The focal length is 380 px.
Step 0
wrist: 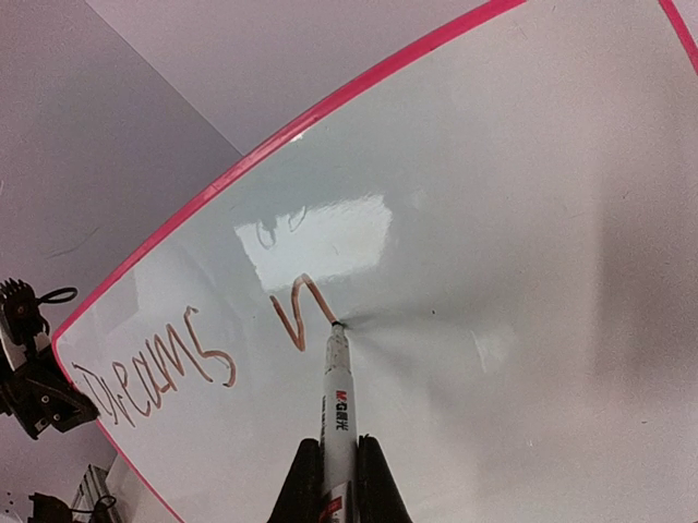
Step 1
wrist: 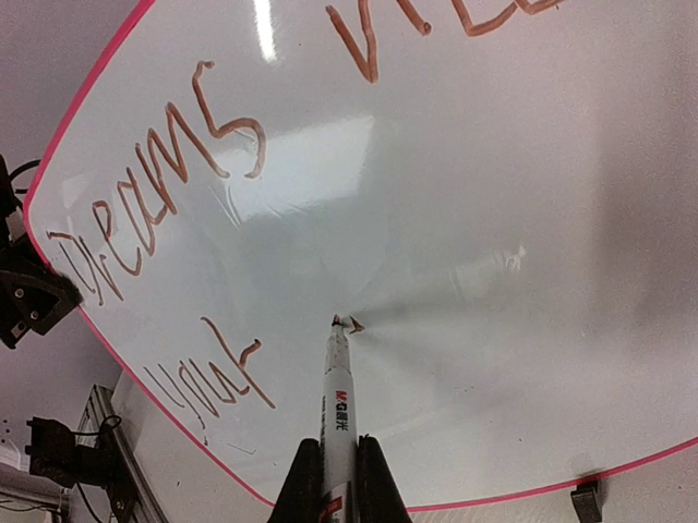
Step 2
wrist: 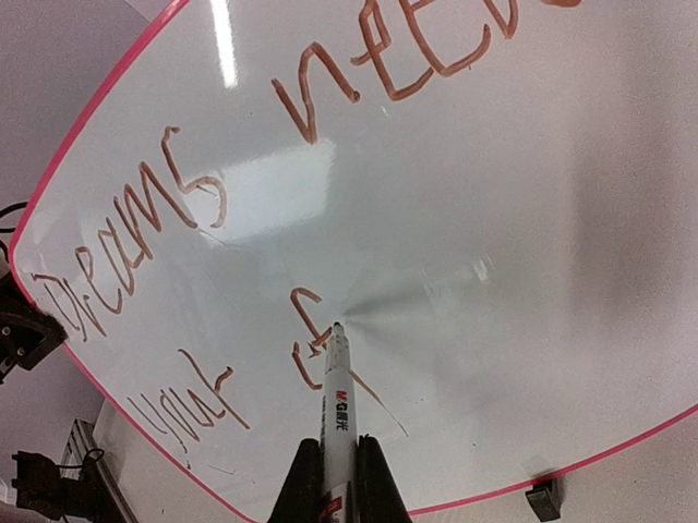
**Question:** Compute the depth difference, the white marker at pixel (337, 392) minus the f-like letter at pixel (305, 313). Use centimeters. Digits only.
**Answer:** -5.0

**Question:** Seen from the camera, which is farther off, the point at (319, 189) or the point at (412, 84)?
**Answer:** point at (319, 189)

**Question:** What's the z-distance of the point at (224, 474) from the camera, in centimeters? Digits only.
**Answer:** 23.5

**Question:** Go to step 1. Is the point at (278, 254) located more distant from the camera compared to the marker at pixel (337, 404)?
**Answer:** Yes

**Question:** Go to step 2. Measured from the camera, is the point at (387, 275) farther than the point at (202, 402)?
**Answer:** No

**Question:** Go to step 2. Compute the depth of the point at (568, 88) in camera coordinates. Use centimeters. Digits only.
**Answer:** 9.9

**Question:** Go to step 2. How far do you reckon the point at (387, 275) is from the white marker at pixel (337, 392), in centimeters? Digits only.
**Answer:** 5.2

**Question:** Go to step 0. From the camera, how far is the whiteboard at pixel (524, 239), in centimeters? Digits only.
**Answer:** 12.0

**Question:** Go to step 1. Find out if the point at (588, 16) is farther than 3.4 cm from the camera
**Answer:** Yes

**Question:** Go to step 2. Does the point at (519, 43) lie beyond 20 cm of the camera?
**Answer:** No

